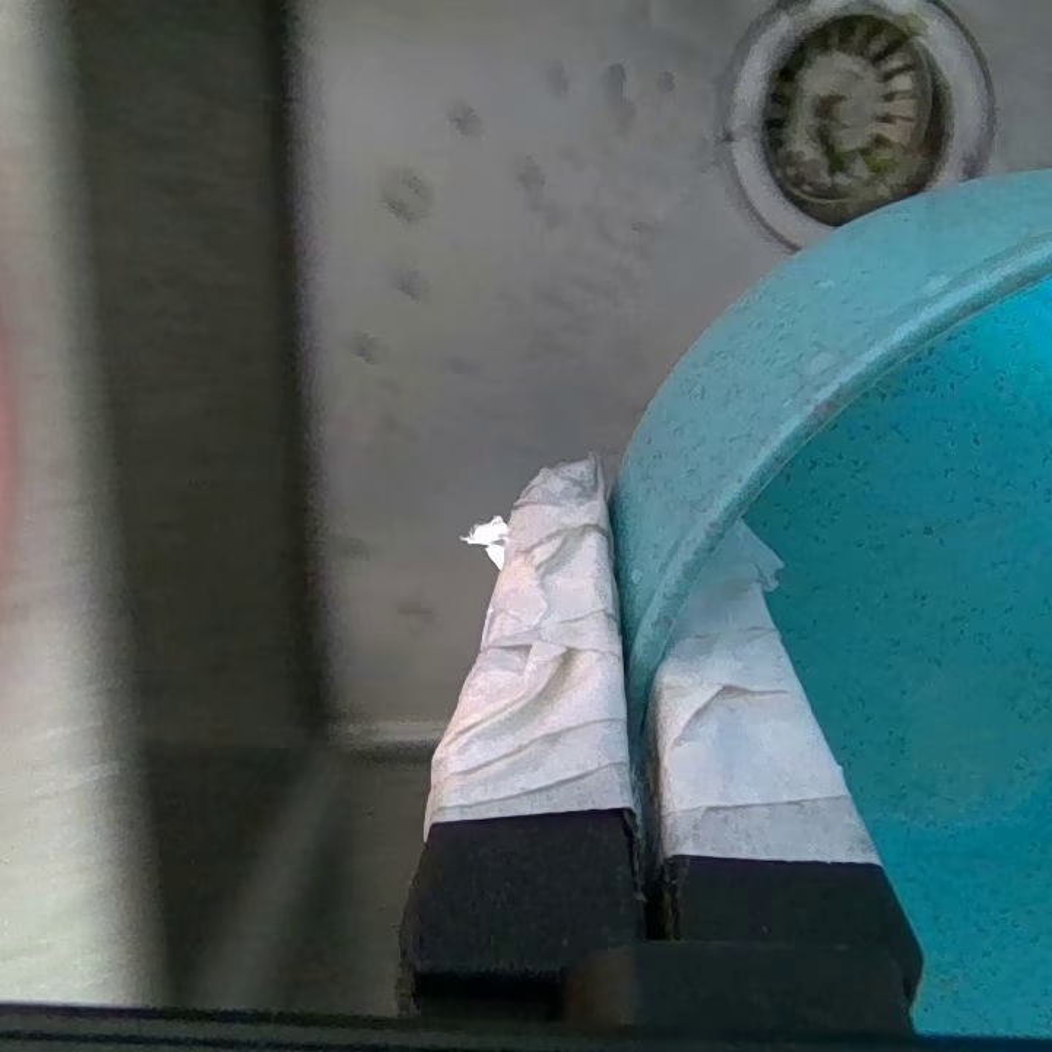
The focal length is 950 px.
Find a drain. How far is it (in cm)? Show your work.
Position in the image: (861, 114)
Edges: (729, 151), (975, 50)
Size in the image = √((975 - 729)² + (151 - 50)²) = 266 px
Real size ≈ 11.8 cm
Depth = focal length × real size / size in the image = 950 × 11.8 / 266 = 42.1 cm
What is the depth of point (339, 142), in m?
0.40
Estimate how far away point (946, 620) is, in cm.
17.6
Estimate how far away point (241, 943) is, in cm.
30.4
